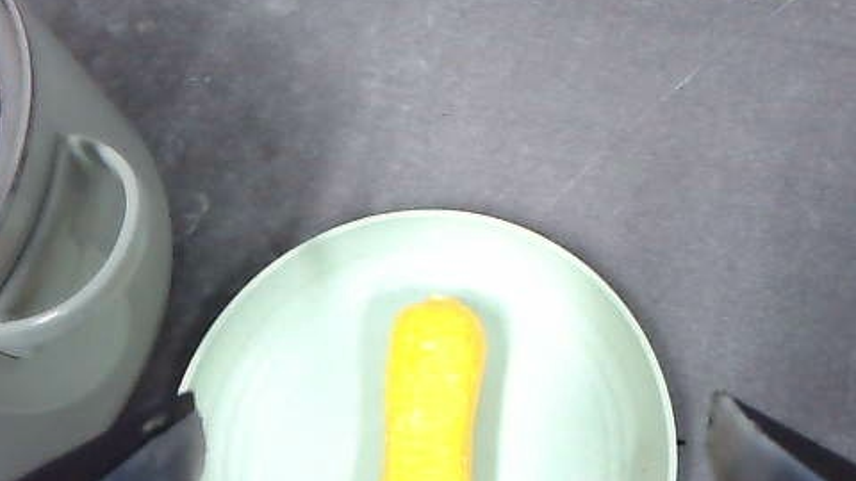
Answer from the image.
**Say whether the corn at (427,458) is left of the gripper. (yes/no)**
yes

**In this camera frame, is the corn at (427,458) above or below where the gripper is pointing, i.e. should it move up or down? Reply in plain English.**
In image space, the end effector points at the corn at (427,458) after moving down.

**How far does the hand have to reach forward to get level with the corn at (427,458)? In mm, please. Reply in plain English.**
Looking down the gripper's axis, the fingertips are behind the corn at (427,458) by 136 millimetres.

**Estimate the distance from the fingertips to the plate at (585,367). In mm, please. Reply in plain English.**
Straight-line range from the fingertips to the plate at (585,367): 214 millimetres.

